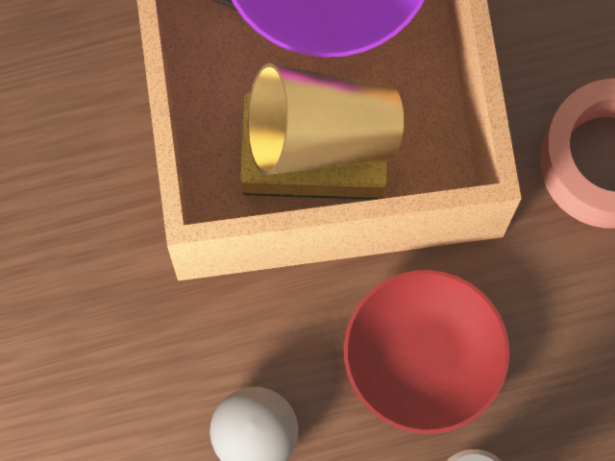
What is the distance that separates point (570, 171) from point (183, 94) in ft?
1.04

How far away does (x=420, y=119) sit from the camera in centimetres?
143.9

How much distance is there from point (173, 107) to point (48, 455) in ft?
0.97

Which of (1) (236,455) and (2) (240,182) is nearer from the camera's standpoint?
(1) (236,455)

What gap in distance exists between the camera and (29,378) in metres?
1.39

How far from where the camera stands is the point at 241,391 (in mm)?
1339

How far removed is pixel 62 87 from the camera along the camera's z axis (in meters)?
1.45

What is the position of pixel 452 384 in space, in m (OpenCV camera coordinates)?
(0.112, 0.120, 1.386)

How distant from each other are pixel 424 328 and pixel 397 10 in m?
0.25

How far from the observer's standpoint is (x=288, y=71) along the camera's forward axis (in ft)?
4.31

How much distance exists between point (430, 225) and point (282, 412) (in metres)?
0.18

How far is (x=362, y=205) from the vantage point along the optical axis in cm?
130.0

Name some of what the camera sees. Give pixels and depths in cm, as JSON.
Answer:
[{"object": "ball", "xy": [254, 426], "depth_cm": 131.4}, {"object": "bowl", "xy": [426, 351], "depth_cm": 139.2}]

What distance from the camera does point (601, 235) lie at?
1.42 metres

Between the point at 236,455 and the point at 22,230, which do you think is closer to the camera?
the point at 236,455

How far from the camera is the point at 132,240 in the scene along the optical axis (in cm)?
141.6

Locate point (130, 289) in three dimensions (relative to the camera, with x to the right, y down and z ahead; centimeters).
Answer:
(-14.0, 4.7, 140.7)
